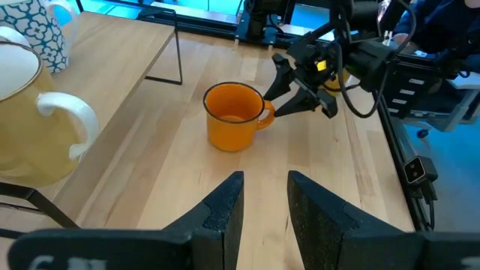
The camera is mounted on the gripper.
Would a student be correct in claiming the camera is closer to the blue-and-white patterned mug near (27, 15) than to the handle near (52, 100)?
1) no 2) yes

1)

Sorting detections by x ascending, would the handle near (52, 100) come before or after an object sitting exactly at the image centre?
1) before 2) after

1)

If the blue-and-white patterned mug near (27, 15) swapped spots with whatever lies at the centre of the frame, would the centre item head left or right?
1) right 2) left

2)

